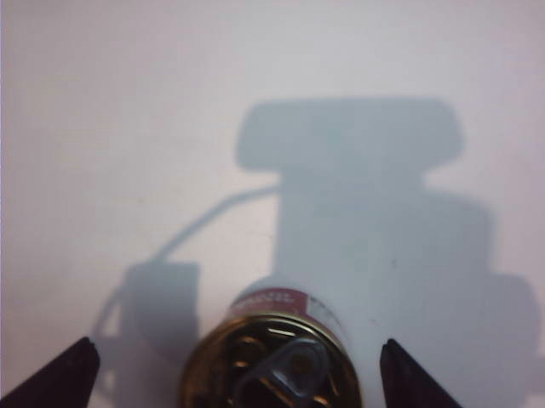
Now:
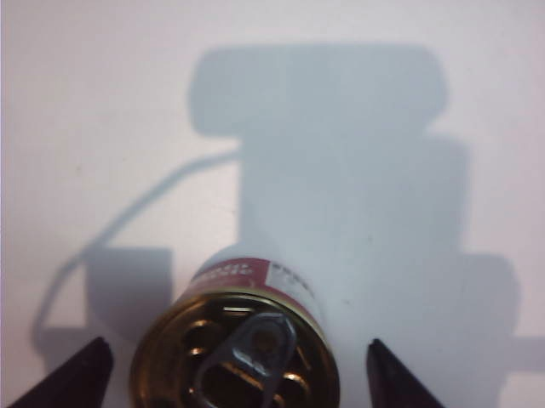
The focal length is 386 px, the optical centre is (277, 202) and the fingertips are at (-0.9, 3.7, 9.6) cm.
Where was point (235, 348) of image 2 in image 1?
[274, 367]
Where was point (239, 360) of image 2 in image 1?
[276, 378]
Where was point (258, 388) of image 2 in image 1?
[289, 405]
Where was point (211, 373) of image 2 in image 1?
[249, 387]
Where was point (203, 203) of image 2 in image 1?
[247, 233]
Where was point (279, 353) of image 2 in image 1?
[312, 377]
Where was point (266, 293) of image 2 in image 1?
[308, 322]
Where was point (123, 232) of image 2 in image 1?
[175, 254]
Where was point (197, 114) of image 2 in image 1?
[242, 153]
